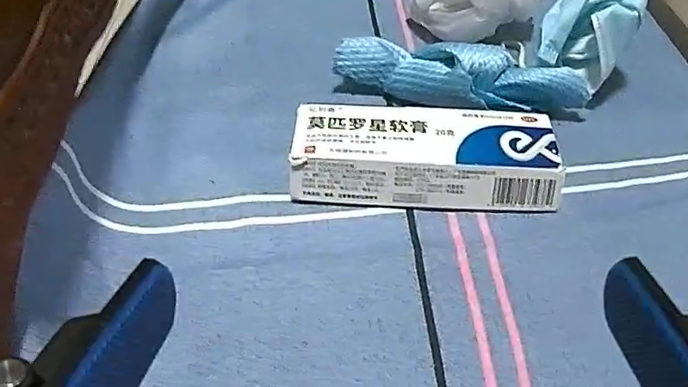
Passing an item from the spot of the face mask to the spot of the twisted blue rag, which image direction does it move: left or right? left
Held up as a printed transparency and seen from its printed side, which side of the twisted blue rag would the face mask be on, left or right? right
